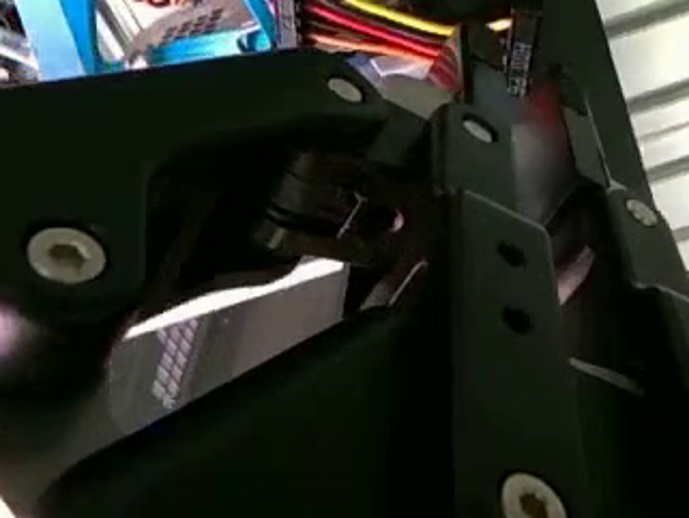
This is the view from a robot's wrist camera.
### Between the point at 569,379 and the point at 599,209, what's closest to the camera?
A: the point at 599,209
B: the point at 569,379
B

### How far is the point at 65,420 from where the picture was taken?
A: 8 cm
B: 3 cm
A

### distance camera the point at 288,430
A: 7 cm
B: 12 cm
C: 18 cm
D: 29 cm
A

